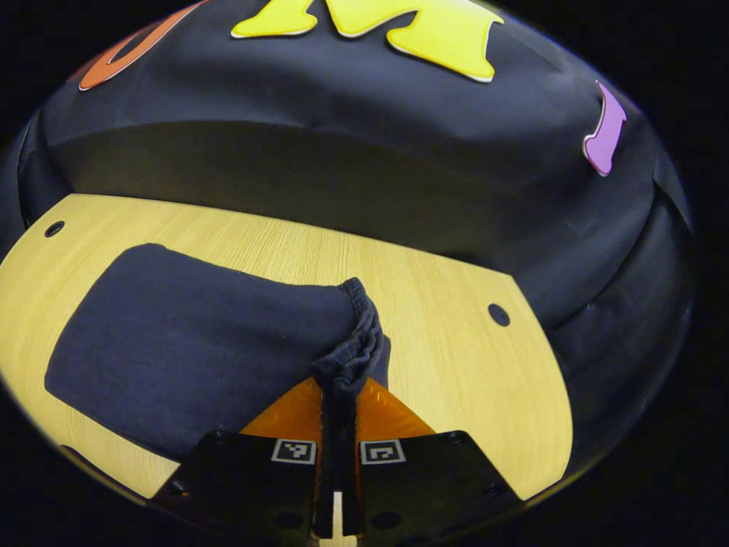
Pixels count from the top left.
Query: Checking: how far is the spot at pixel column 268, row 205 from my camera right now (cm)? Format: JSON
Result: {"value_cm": 33}
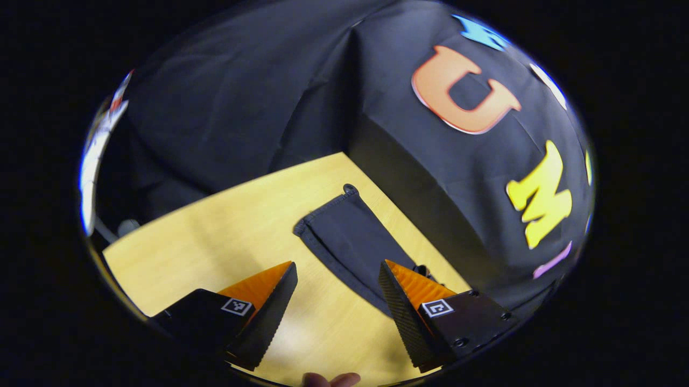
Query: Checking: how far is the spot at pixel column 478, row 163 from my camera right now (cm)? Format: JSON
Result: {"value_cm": 39}
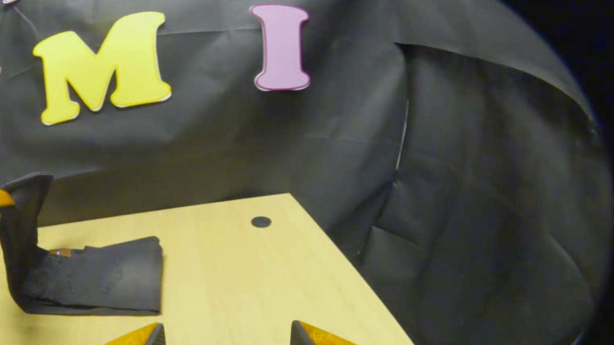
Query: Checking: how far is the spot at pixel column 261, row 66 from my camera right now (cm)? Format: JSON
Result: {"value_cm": 63}
